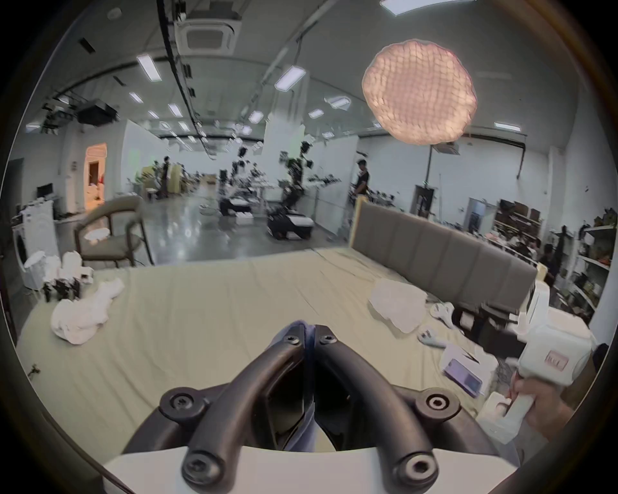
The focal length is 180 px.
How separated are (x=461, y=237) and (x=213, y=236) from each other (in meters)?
2.94

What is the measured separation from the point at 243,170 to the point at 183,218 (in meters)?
1.69

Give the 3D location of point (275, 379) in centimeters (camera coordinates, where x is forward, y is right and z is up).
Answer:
(6.2, -1.4, -5.5)

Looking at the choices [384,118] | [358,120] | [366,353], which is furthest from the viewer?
[358,120]

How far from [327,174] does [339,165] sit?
0.39 m

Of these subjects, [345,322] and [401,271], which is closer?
[345,322]

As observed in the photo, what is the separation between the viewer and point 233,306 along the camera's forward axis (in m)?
0.59

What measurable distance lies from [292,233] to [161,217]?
3.19 meters

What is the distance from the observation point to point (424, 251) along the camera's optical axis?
0.83 m

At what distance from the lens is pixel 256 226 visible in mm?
3261

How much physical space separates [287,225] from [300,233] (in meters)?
0.26

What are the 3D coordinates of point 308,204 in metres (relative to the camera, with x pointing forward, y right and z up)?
(3.978, -0.028, 0.951)

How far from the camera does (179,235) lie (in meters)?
2.48

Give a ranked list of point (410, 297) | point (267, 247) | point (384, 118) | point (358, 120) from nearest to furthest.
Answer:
point (410, 297) < point (384, 118) < point (267, 247) < point (358, 120)

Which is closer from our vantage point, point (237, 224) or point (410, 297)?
point (410, 297)

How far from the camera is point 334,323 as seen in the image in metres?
0.58

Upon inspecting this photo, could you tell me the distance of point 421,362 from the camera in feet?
1.40

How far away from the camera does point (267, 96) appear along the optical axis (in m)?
4.92

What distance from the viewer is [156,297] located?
518 millimetres

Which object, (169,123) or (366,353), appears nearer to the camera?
(366,353)

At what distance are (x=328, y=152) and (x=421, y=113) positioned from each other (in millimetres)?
2507

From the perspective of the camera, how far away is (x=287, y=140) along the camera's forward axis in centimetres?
526.2

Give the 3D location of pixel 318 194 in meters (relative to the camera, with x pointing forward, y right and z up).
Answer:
(3.593, 0.189, 1.070)
